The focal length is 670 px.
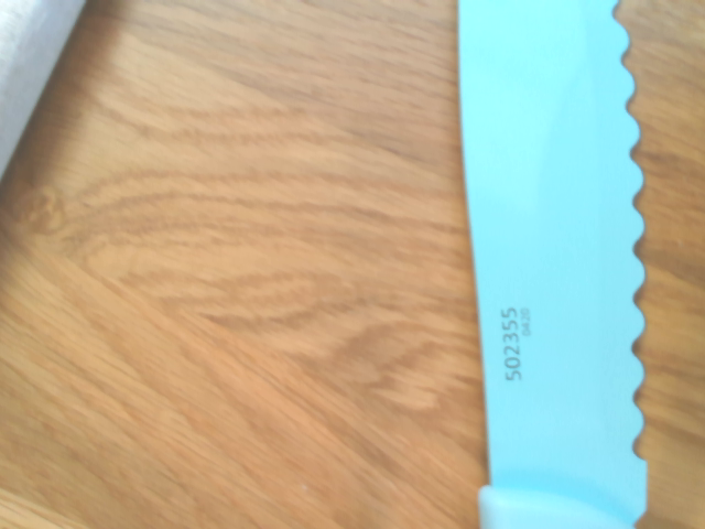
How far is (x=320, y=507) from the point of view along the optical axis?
0.508 feet

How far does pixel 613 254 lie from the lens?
152 millimetres

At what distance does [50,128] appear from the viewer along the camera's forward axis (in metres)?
0.15

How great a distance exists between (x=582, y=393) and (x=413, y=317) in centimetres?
4.1

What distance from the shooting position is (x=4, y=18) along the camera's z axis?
14.0 cm

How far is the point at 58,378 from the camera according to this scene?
0.15 m

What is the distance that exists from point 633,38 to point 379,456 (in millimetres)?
113

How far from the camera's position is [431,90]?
0.510ft

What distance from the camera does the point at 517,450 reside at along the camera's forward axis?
0.15m

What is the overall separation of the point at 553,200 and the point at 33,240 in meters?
0.12

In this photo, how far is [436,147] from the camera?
0.15m

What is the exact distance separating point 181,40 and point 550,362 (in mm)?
111

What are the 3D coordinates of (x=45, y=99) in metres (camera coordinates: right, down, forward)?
(-0.070, -0.038, 0.154)

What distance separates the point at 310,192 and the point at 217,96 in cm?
3.1

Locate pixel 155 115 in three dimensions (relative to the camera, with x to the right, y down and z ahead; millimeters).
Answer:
(-45, -35, 154)

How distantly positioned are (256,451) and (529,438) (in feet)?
0.20

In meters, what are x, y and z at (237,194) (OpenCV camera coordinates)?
(-0.027, -0.017, 0.155)

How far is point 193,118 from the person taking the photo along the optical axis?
154mm
